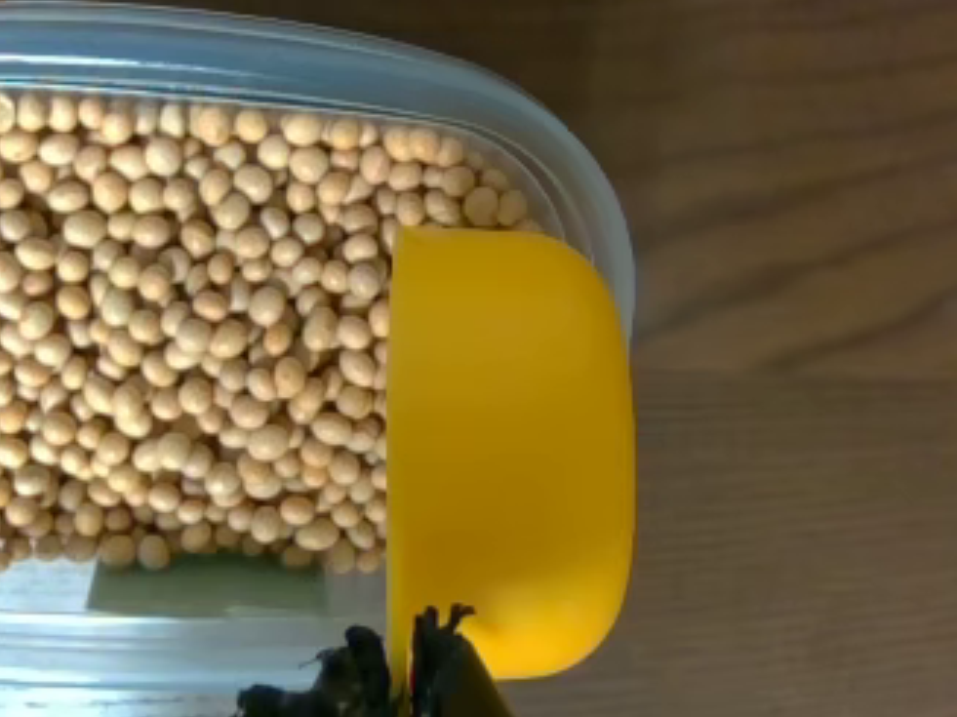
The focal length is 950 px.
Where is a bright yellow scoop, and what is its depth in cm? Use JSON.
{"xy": [507, 346], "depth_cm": 11.6}
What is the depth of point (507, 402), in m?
0.114
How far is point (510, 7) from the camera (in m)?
0.221
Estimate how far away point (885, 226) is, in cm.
24.8
